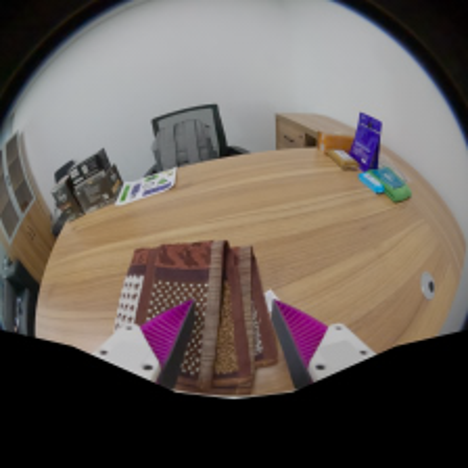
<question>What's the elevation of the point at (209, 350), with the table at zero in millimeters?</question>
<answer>Measured up from the table, the point at (209, 350) is at 38 millimetres.</answer>
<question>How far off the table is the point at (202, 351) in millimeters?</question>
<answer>Measured up from the table, the point at (202, 351) is at 38 millimetres.</answer>
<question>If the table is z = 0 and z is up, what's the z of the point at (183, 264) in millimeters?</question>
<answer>Measured up from the table, the point at (183, 264) is at 55 millimetres.</answer>
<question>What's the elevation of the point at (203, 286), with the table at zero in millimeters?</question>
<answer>Relative to the table, the height of the point at (203, 286) is 48 millimetres.</answer>
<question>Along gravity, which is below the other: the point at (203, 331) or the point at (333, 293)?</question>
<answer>The one that's lower is the point at (333, 293).</answer>
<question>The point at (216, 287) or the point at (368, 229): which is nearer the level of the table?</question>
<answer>Of the point at (216, 287) and the point at (368, 229), the point at (368, 229) is lower.</answer>
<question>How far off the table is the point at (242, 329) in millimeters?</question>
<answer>Relative to the table, the height of the point at (242, 329) is 31 millimetres.</answer>
